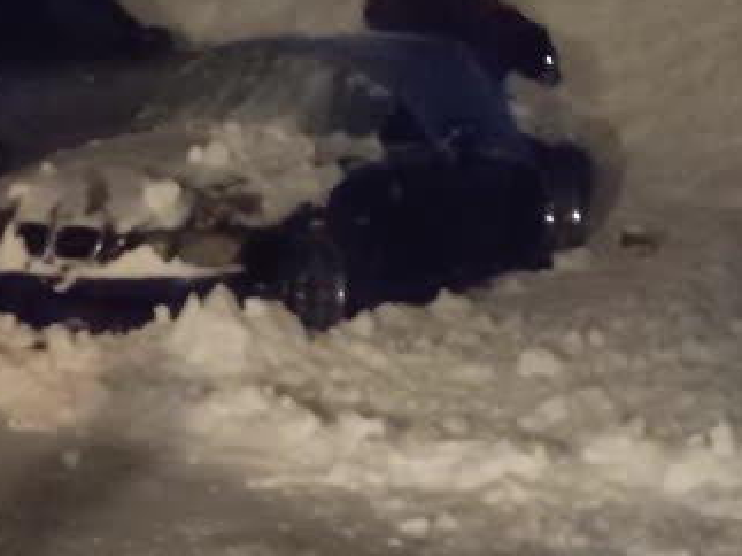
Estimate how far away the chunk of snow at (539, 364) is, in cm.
1185.2
